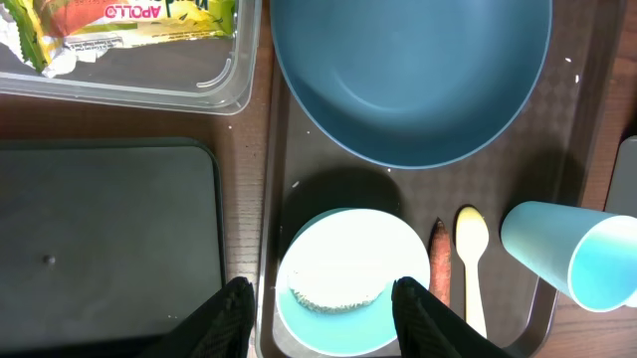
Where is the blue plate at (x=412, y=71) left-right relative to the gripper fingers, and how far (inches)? right by 3.0 inches
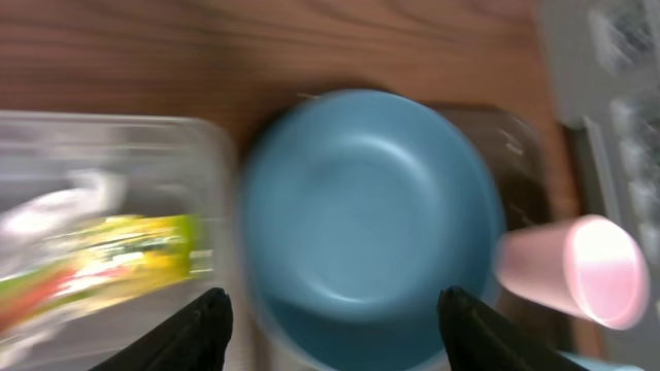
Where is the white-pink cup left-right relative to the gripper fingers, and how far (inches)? right by 6.8 inches
